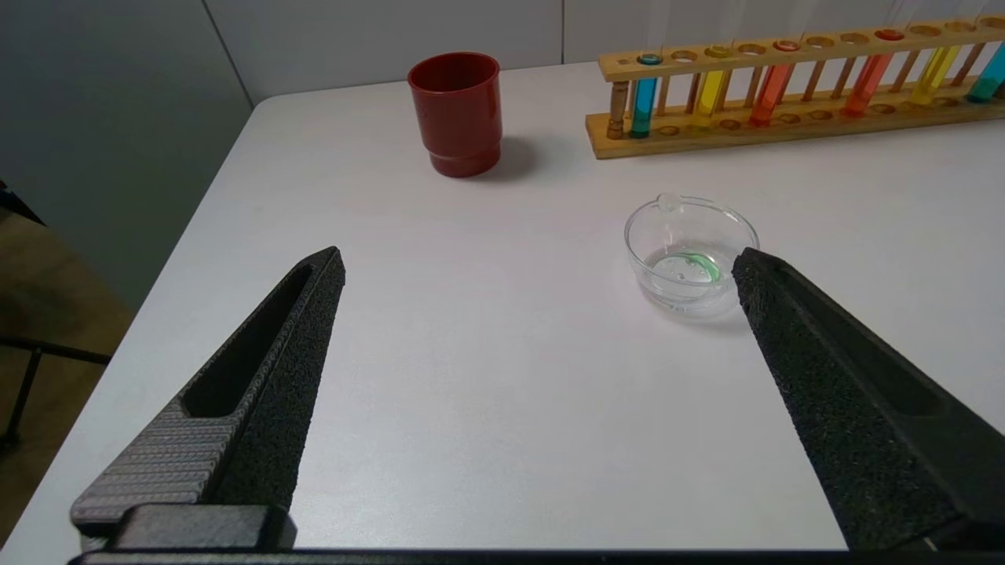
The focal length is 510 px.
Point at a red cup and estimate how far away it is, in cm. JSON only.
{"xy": [458, 140], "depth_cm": 45.3}
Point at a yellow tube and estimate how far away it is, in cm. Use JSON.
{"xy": [944, 56], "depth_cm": 43.9}
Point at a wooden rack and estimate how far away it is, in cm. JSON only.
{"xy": [807, 116], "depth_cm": 48.4}
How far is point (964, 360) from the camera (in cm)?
30.9
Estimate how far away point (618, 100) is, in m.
0.452
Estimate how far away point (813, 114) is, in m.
0.490
